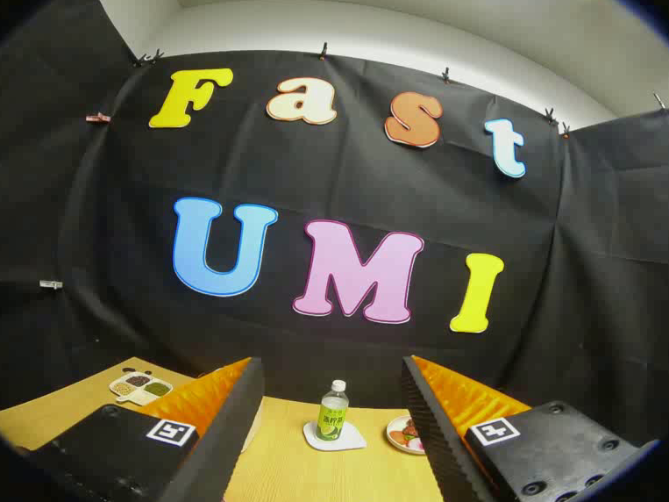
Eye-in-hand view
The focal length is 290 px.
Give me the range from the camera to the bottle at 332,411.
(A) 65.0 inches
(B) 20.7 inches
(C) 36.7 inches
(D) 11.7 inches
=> (B)
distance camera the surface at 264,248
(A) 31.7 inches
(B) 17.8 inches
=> (A)
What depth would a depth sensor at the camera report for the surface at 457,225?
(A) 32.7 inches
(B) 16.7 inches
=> (A)
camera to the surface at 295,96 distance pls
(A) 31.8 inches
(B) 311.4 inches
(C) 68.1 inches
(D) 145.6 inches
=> (A)
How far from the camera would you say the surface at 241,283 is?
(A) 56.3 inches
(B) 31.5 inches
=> (B)
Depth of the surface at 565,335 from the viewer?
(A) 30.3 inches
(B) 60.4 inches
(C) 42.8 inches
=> (A)
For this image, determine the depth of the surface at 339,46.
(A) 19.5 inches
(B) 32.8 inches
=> (B)
